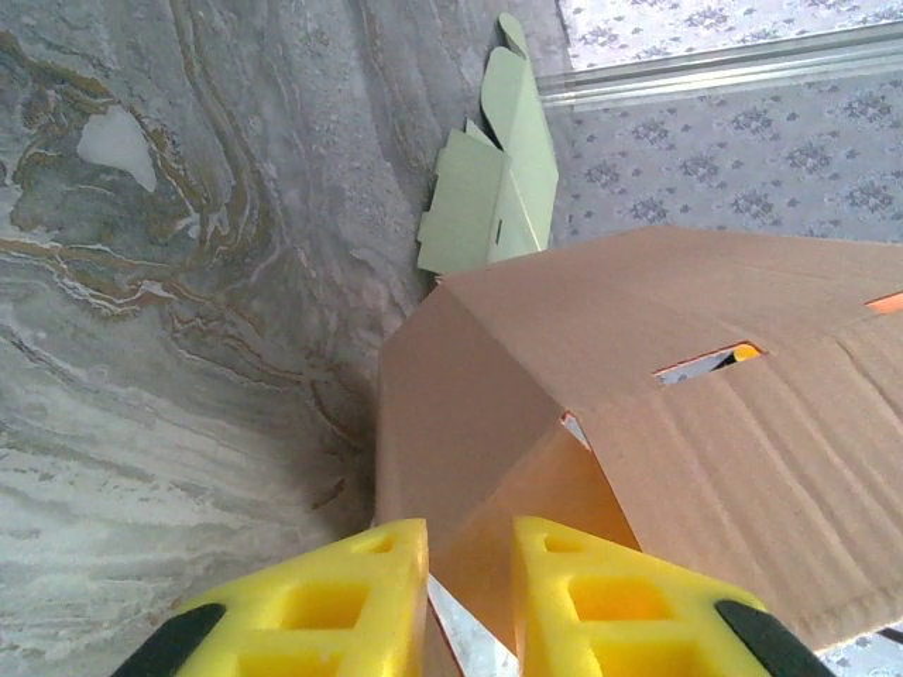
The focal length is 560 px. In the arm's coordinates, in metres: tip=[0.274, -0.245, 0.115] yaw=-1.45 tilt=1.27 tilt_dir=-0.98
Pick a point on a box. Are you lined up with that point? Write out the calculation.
Box: at (751, 473)
Going straight down, the gripper lands at: (57, 492)
Error right in the picture ~ 0.035 m
Error up in the picture ~ 0.009 m
Picture right, in the arm's axes = (cos(yaw), sin(yaw)) = (cos(-1.45), sin(-1.45)) = (0.121, -0.993)
Picture up, in the arm's axes = (-sin(yaw), cos(yaw)) = (0.993, 0.121)
Move = error right * picture right + error up * picture up = 0.035 * (0.121, -0.993) + 0.009 * (0.993, 0.121) = (0.013, -0.034) m
Goal = tip + move = (0.274, -0.245) + (0.013, -0.034) = (0.287, -0.279) m
Distance to move = sqrt(0.013**2 + (-0.034)**2) = 0.036 m
Lined up (within 0.02 m)? 0.036 >= 0.02, so no
